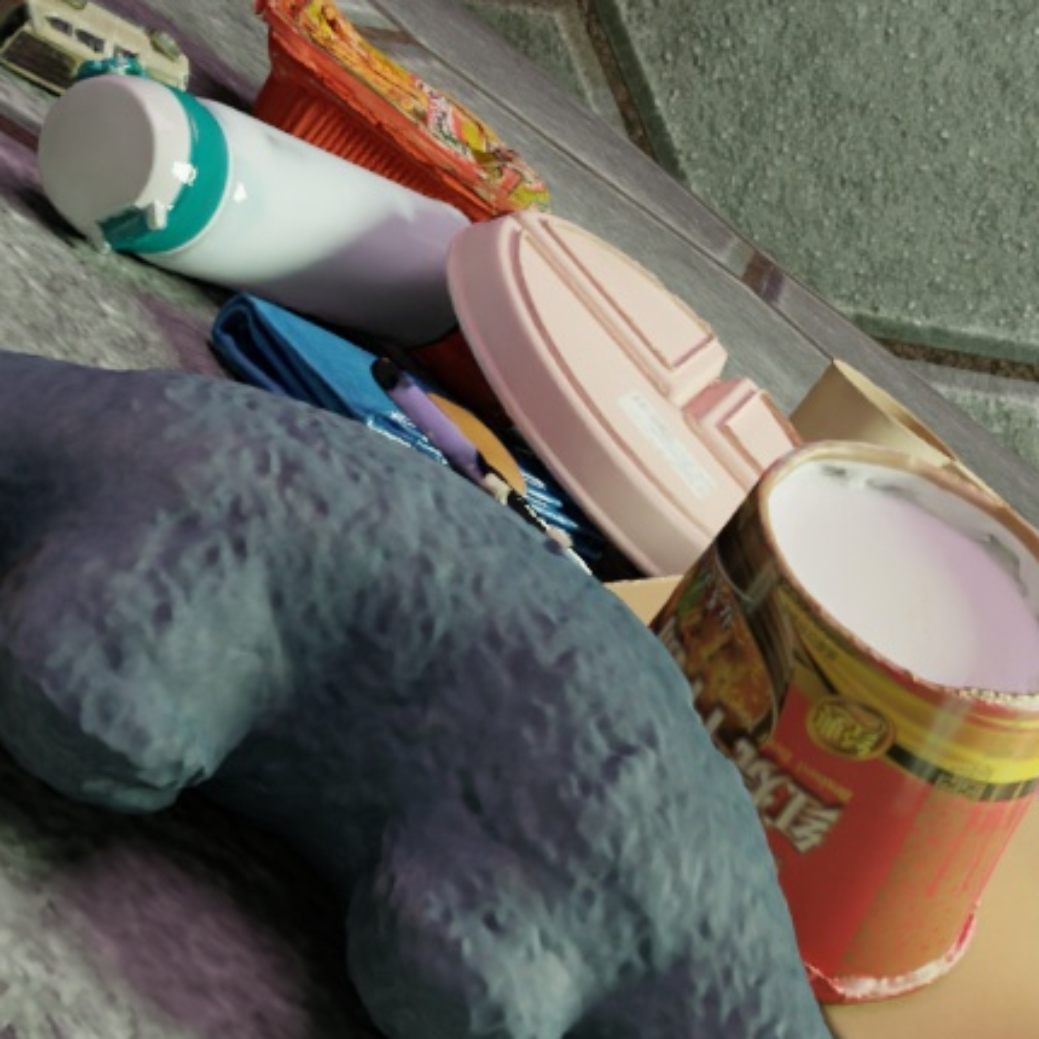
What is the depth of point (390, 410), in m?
0.778
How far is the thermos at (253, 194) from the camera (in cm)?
86.7
